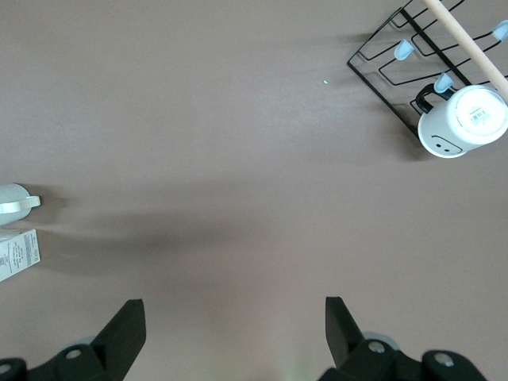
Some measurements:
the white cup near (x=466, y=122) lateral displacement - 0.31 metres to the right
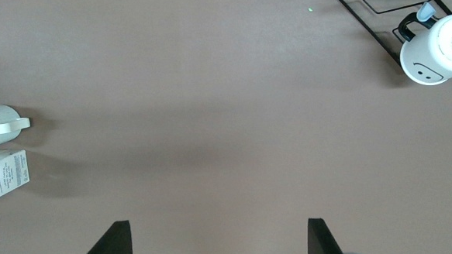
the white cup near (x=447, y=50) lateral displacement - 0.31 metres to the right
